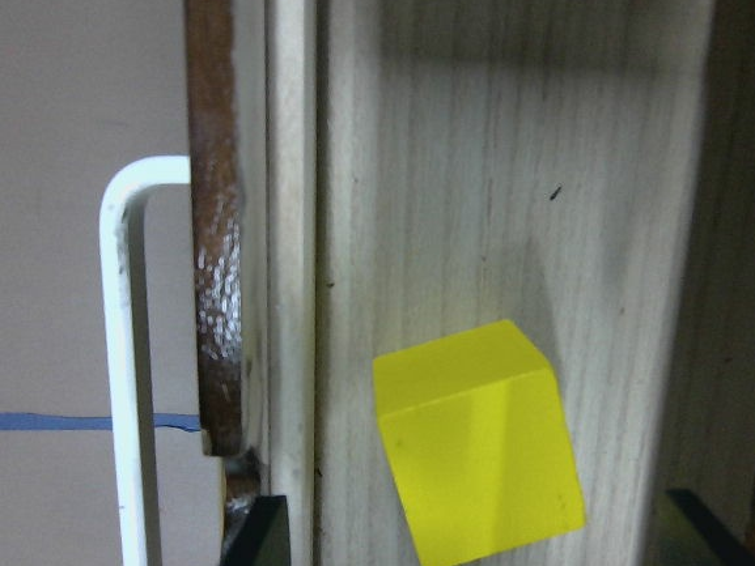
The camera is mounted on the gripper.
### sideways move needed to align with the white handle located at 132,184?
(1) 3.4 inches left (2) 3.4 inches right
1

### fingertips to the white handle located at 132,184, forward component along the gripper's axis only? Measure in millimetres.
5 millimetres

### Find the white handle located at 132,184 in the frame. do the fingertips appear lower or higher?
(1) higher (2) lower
2

